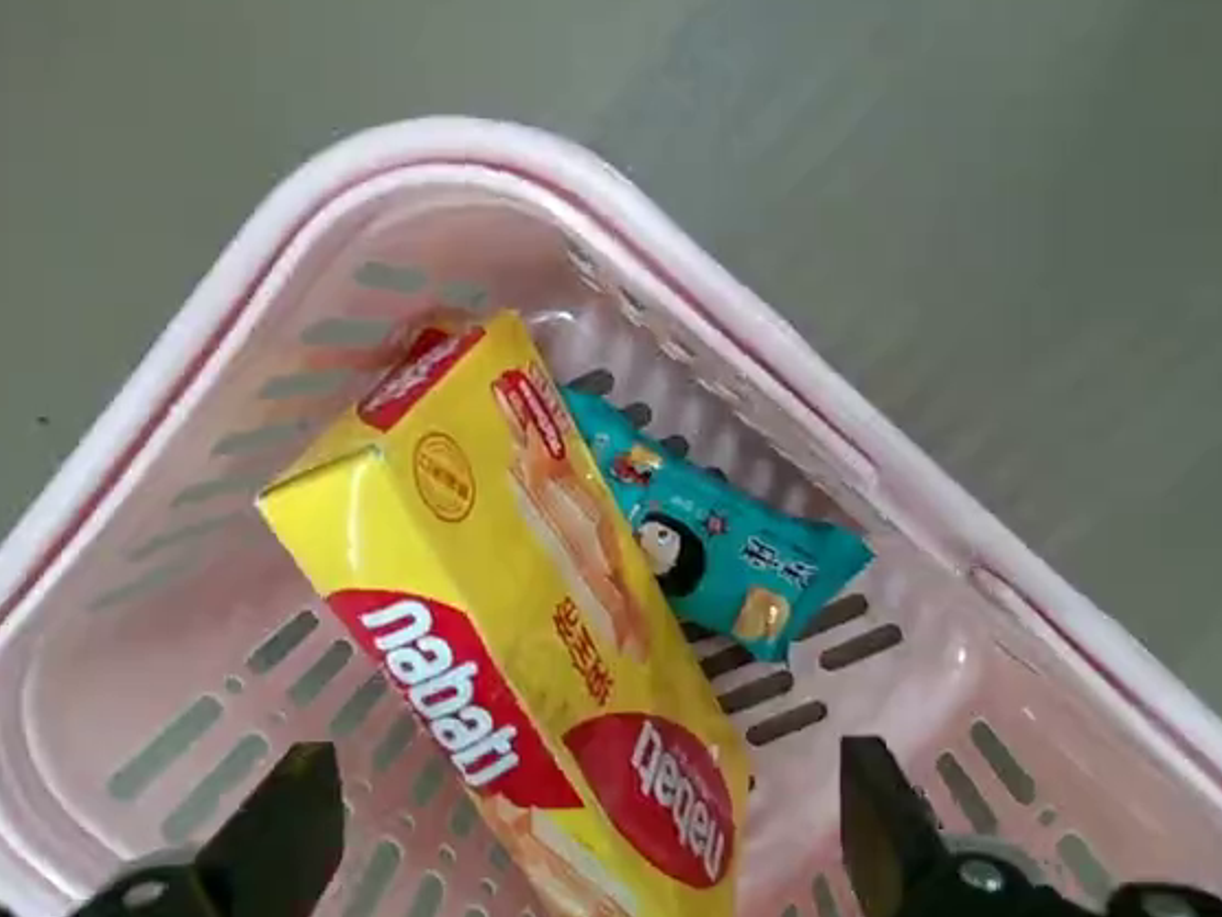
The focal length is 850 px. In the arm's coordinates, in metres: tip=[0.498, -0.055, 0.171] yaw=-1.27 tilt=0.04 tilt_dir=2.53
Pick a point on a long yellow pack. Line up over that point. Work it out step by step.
Long yellow pack: at (542, 663)
Spot straight below the gripper: (627, 569)
Gap right in the picture ≈ -0.020 m
Gap up in the picture ≈ -0.011 m
Picture right, in the arm's axes = (cos(yaw), sin(yaw)) = (cos(-1.27), sin(-1.27)) = (0.296, -0.955)
Picture up, in the arm's axes = (-sin(yaw), cos(yaw)) = (0.955, 0.296)
Move = gap right × picture right + gap up × picture up = -0.020 × (0.296, -0.955) + (-0.011) × (0.955, 0.296) = (-0.016, 0.016) m
New position = tip + move = (0.498, -0.055) + (-0.016, 0.016) = (0.482, -0.039) m
Length of the move = √((-0.016)² + 0.016²) = 0.023 m
Lined up already (within 0.02 m)? 0.023 ≥ 0.02, so no
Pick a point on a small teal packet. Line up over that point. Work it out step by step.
Small teal packet: at (707, 540)
Spot straight below the gripper: (627, 569)
Gap right in the picture ≈ 0.026 m
Gap up in the picture ≈ 0.006 m
Picture right, in the arm's axes = (cos(yaw), sin(yaw)) = (cos(-1.27), sin(-1.27)) = (0.296, -0.955)
Picture up, in the arm's axes = (-sin(yaw), cos(yaw)) = (0.955, 0.296)
Move = gap right × picture right + gap up × picture up = 0.026 × (0.296, -0.955) + 0.006 × (0.955, 0.296) = (0.013, -0.023) m
New position = tip + move = (0.498, -0.055) + (0.013, -0.023) = (0.511, -0.078) m
Length of the move = √(0.013² + (-0.023)²) = 0.026 m
Lined up already (within 0.02 m)? 0.026 ≥ 0.02, so no
